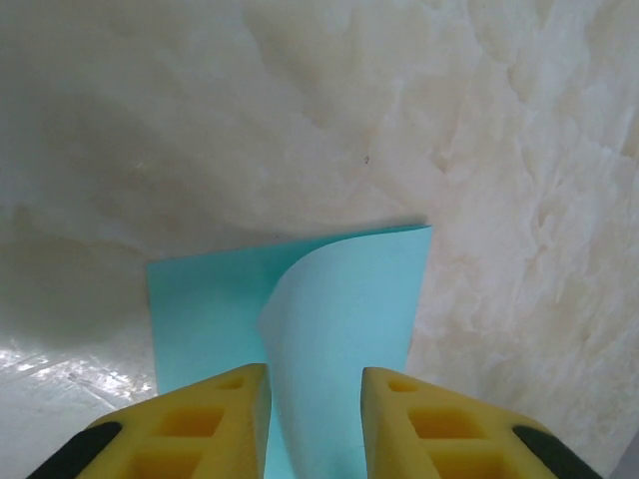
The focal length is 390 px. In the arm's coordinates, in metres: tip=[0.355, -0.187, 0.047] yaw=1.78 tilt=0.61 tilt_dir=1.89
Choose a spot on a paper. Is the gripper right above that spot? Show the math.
Paper: at (333, 299)
Spot straight below the gripper: (255, 323)
Error right in the image ≈ 0.027 m
Error up in the image ≈ -0.001 m
Image right, in the arm's axes = (cos(yaw), sin(yaw)) = (cos(1.78), sin(1.78)) = (-0.208, 0.978)
Image up, in the arm's axes = (-sin(yaw), cos(yaw)) = (-0.978, -0.208)
Move = error right × image right + error up × image up = 0.027 × (-0.208, 0.978) + (-0.001) × (-0.978, -0.208) = (-0.005, 0.027) m
Goal = tip + move = (0.355, -0.187) + (-0.005, 0.027) = (0.350, -0.160) m
Distance to move = √((-0.005)² + 0.027²) = 0.027 m
Lined up (within 0.02 m)? 0.027 ≥ 0.02, so no
